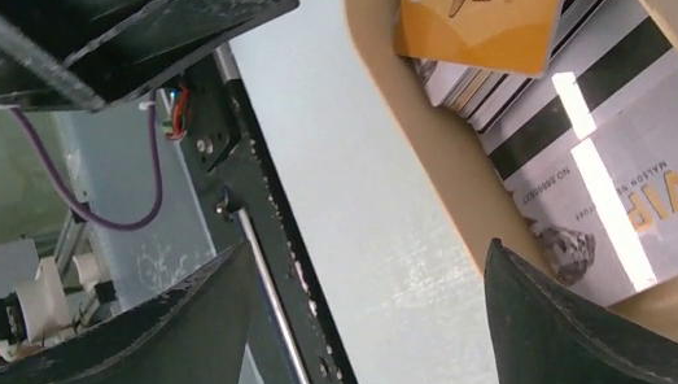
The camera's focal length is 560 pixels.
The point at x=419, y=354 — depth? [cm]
30.7
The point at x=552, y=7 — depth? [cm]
16.6
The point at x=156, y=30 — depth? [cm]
19.3
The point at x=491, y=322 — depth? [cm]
14.1
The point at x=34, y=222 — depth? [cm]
198.2
